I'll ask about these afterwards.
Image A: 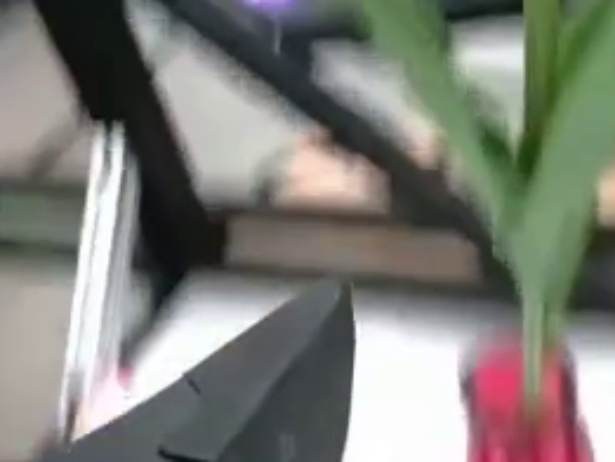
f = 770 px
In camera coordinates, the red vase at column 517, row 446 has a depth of 24.5 centimeters.
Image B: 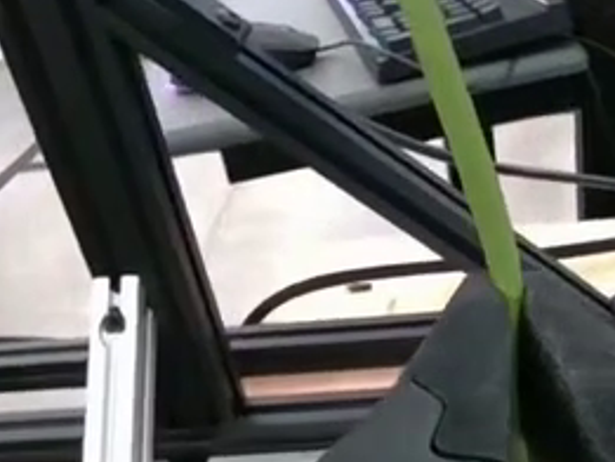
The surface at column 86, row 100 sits 28.0 centimeters from the camera.
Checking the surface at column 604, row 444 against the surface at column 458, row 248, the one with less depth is the surface at column 604, row 444.
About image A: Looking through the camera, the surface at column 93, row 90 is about 40.6 centimeters away.
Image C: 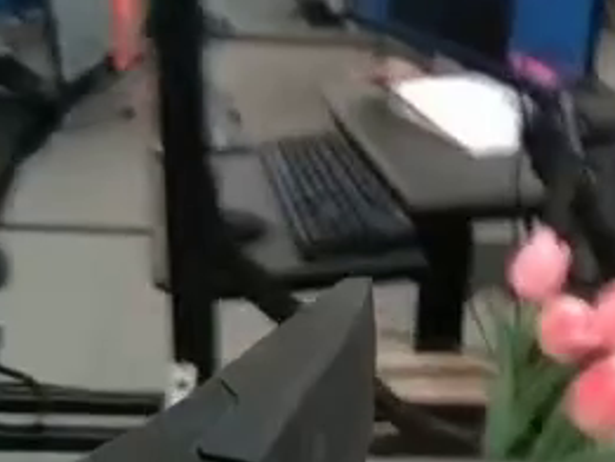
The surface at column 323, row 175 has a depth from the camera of 118.2 centimeters.
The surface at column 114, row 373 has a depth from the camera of 232.4 centimeters.
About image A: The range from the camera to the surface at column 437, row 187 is 37.0 centimeters.
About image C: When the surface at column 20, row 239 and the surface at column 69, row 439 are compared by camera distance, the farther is the surface at column 20, row 239.
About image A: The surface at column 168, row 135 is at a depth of 43.8 centimeters.
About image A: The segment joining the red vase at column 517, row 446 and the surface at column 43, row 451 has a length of 27.9 centimeters.
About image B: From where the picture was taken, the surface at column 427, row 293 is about 37.3 centimeters away.
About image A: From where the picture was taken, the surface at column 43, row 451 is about 43.2 centimeters away.
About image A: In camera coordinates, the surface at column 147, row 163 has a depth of 43.4 centimeters.
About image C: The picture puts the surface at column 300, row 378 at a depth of 7.5 centimeters.
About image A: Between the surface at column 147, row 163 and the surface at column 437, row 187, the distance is 16.3 centimeters.
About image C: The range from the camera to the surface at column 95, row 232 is 315.3 centimeters.
